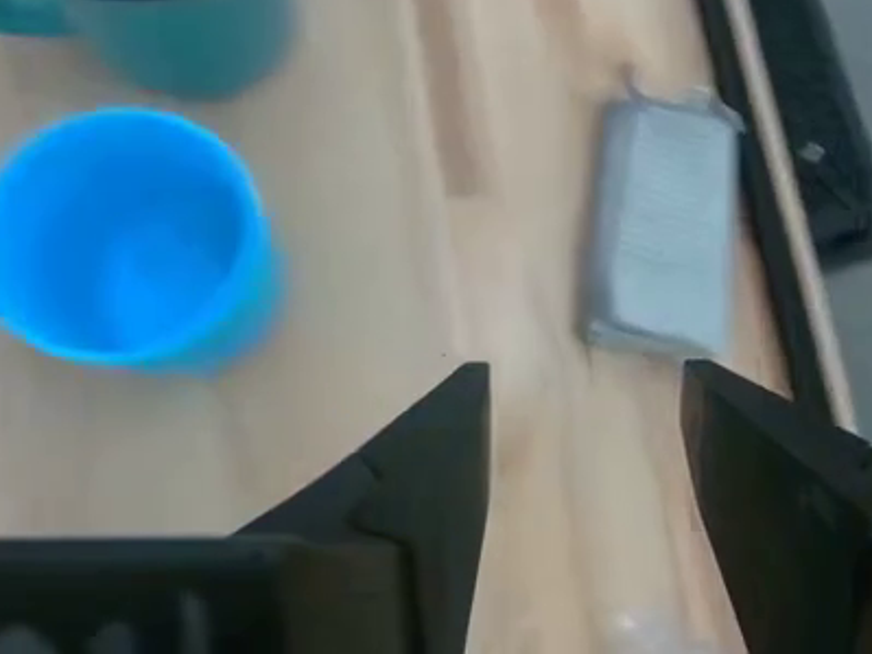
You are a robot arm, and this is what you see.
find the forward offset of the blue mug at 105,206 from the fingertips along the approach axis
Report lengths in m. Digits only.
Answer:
0.154
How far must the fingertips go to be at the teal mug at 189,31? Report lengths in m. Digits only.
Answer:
0.252
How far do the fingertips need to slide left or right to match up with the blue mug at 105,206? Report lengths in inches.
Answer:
left by 6.4
